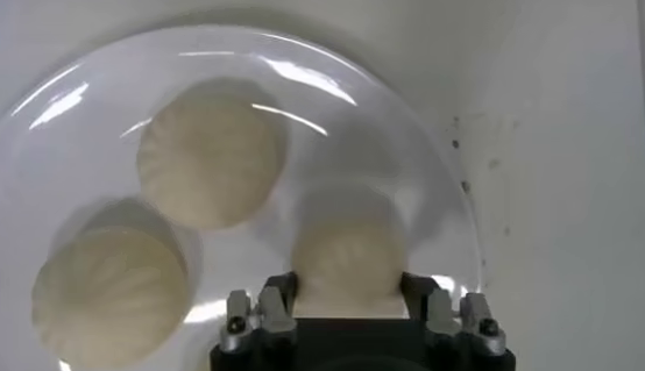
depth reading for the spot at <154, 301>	218 mm
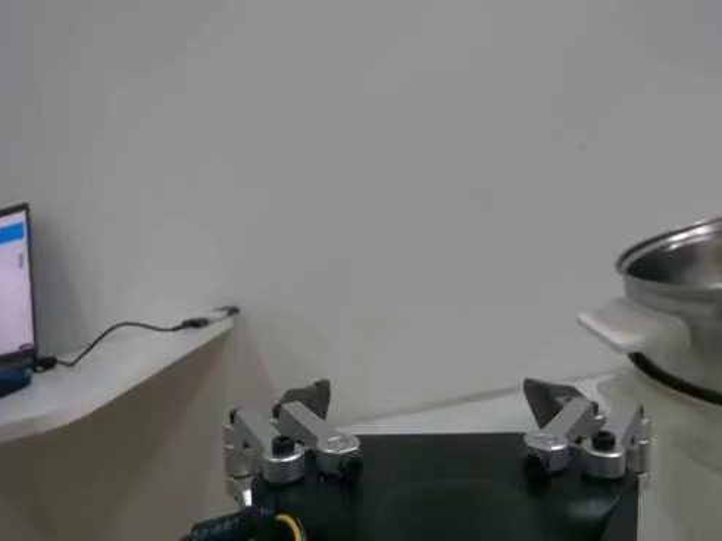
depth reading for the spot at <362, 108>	683 mm
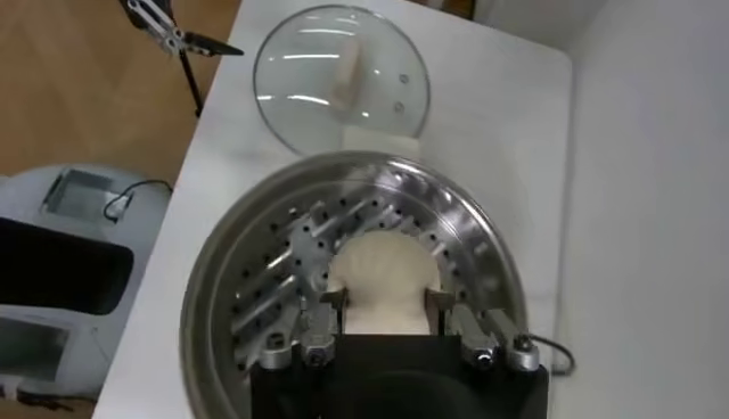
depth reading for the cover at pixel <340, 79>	537 mm
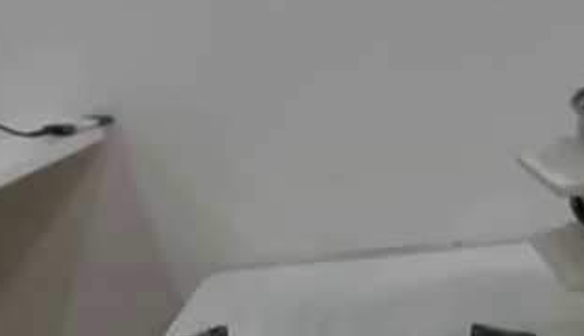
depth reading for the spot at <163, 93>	763 mm
